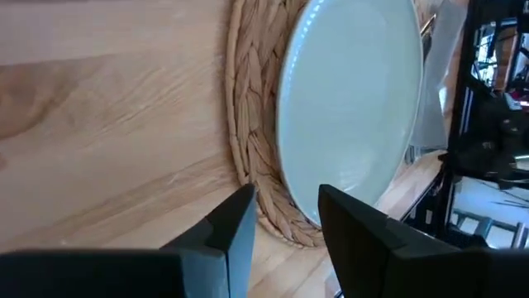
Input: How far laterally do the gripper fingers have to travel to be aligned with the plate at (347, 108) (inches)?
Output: right: 3.0 inches
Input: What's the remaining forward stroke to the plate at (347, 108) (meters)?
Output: 0.190 meters
